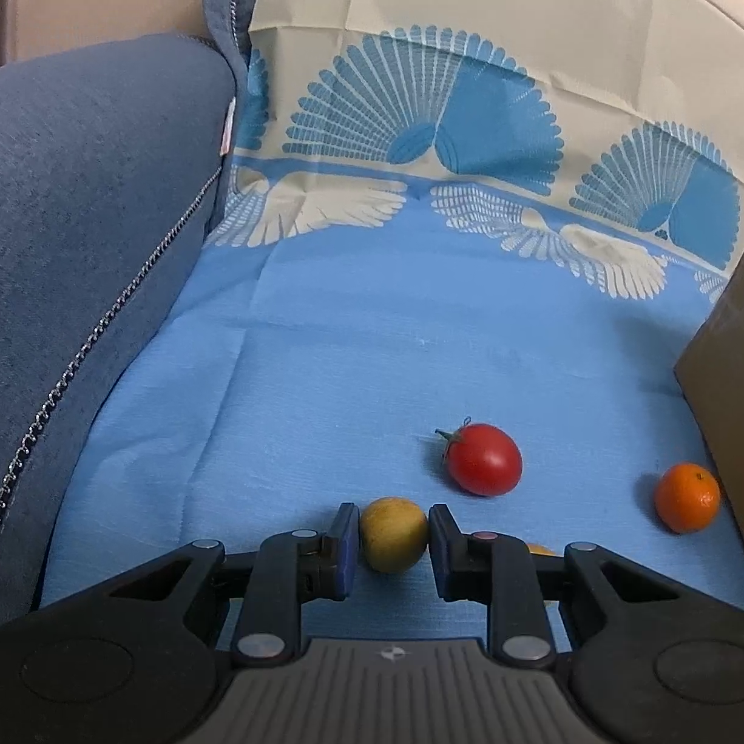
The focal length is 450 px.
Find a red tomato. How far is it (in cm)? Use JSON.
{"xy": [482, 457], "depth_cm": 19.0}
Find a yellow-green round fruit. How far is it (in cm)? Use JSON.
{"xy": [394, 534], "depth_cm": 13.6}
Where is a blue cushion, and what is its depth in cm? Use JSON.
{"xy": [45, 242], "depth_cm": 12.7}
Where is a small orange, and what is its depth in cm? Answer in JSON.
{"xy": [686, 497], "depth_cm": 19.8}
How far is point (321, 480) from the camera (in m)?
0.189
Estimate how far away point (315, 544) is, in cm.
10.6
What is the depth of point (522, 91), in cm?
36.1
